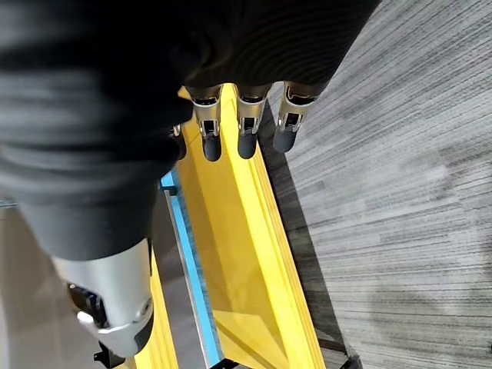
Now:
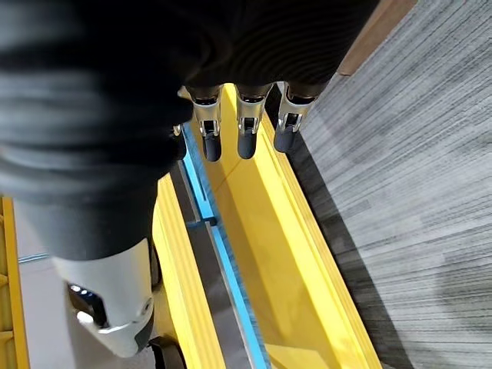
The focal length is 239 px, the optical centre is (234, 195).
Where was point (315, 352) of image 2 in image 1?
[258, 317]
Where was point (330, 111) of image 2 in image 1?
hidden
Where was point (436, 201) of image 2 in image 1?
[381, 187]
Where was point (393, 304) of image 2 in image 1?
[331, 277]
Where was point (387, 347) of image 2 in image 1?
[321, 314]
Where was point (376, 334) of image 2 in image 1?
[313, 303]
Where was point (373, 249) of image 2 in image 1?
[321, 227]
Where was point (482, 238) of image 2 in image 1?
[414, 223]
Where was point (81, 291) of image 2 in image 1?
on the gripper
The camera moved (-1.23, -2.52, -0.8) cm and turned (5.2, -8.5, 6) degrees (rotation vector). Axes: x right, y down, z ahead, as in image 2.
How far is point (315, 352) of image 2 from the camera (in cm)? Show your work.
In image 1: (258, 317)
Lens distortion: small
Corrected for the turn = (258, 317) rotated by (-5.2, 8.5, -6) degrees = (312, 345)
Shift in y = 345 - 352 = -7 px, too small to triangulate
Depth ~ 65.6 cm
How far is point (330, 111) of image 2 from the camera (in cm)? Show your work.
In image 1: hidden, so can't triangulate
Depth ~ 69.2 cm
